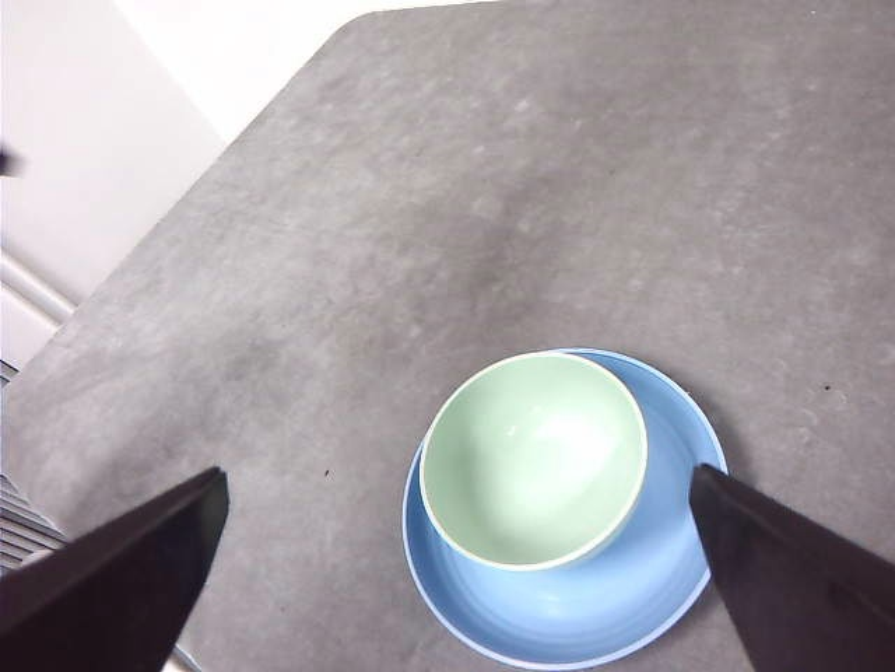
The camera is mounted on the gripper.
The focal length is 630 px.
How far left or right of the fingertips is the bowl at (533,461)? Roughly is fine.

5 cm to the right, approximately.

How far left or right of the fingertips is the plate at (582,615)? Roughly is fine.

7 cm to the right, approximately.

Please tell me how far I should go up or down in the gripper frame to center on the plate at (582,615). Roughly is fine.

Approximately 20 cm down.

What distance is the plate at (582,615) from the camera at? Roughly is fine.

Its depth is about 35 cm.

How much more must the gripper move forward for its fingers to be level with the bowl at (533,461)? Roughly is fine.

Something like 26 cm.

